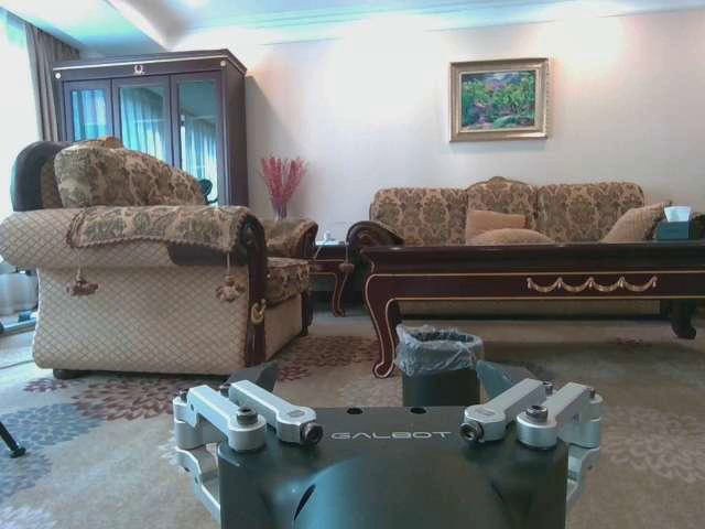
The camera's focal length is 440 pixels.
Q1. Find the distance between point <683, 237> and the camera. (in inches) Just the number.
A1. 72.7

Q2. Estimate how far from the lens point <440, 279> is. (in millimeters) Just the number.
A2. 1670

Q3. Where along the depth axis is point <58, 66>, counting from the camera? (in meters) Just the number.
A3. 3.657

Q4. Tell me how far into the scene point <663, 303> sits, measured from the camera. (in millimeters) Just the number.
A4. 2593

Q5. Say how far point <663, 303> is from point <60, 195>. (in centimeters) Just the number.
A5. 318.4

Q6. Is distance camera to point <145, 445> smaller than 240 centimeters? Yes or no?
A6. yes

